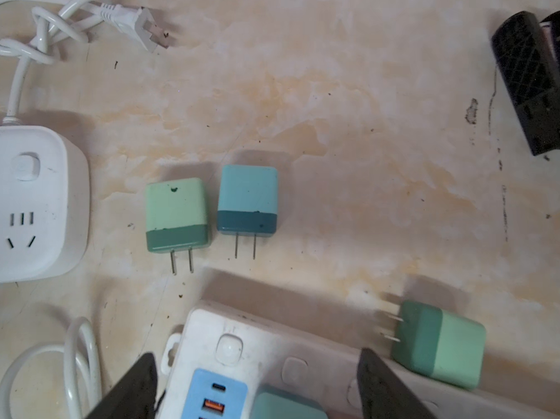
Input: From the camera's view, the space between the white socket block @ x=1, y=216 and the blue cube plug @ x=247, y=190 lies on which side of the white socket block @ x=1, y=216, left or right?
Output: right
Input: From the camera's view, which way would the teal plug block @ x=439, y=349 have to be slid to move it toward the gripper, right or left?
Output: left
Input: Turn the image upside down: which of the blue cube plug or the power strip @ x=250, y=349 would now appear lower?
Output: the blue cube plug
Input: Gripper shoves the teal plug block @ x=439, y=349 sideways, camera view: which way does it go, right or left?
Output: right
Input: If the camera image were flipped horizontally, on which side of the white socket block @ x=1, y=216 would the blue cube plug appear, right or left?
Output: left
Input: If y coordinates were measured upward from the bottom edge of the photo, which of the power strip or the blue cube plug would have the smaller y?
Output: the power strip
